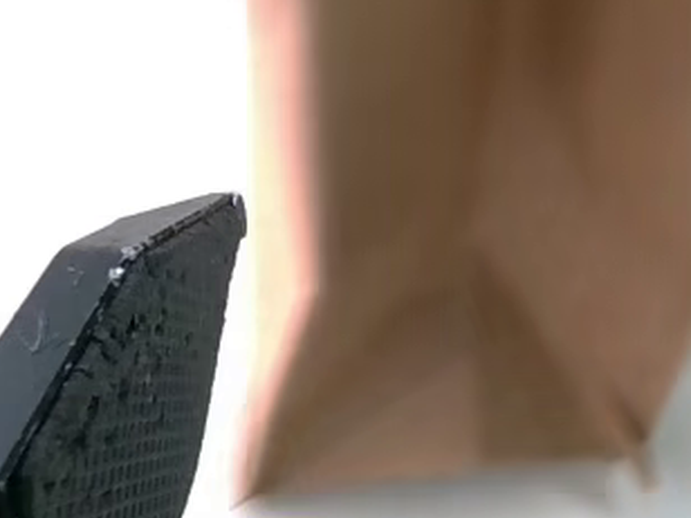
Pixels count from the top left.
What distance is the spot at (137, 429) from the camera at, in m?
0.075 metres.
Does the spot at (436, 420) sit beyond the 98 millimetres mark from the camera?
Yep.
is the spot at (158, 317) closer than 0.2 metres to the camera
Yep.
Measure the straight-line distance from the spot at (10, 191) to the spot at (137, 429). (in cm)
17.5 centimetres.
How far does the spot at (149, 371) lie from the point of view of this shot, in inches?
3.0 inches.
